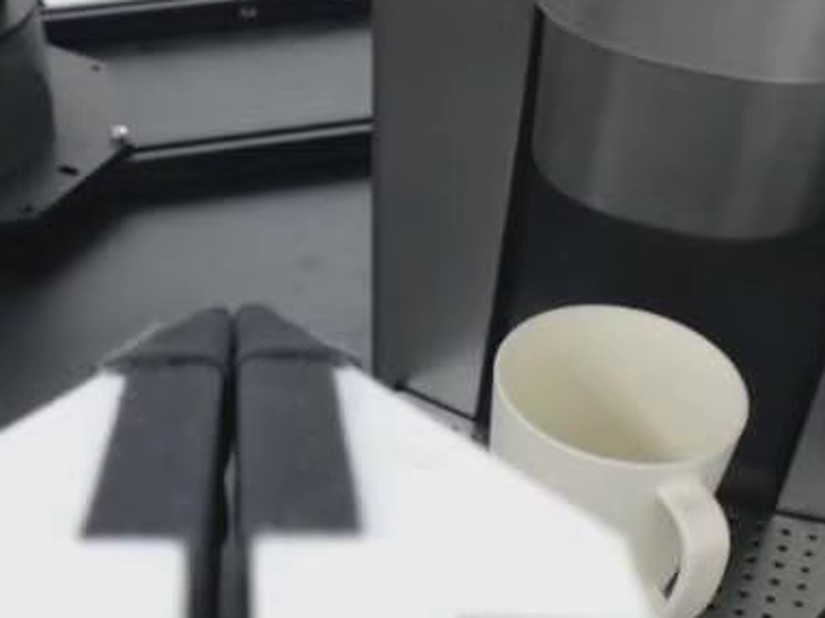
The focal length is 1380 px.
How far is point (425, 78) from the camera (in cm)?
46.6
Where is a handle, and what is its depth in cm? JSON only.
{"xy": [705, 537], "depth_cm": 41.2}
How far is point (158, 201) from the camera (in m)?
0.736
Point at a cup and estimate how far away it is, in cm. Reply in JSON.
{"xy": [619, 408], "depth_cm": 48.9}
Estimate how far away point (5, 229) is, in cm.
67.8
